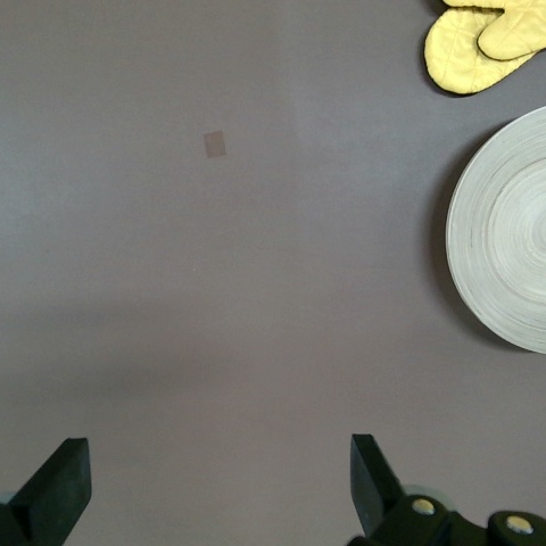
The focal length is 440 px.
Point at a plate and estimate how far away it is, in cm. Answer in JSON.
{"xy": [528, 222], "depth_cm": 53.7}
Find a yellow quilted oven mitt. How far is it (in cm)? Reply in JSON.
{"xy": [531, 25], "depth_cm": 49.6}
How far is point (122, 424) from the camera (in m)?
0.59
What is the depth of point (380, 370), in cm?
57.7
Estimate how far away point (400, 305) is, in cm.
56.6
